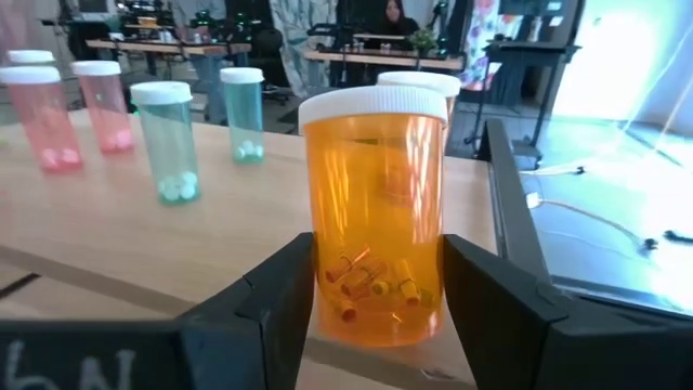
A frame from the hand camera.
In a depth visualization where nearer surfaces are drawn brighter, which would appear brighter, the white cap at pixel (159, 92) or the orange bottle at pixel (371, 126)? The orange bottle
From the camera's view, which side of the orange bottle at pixel (371, 126) should you push, right or left, to slide it toward the white cap at pixel (159, 92)? Right
For the orange bottle at pixel (371, 126) to have a smaller x coordinate than the white cap at pixel (159, 92), which way must the x-axis increase across the image: left or right? Left
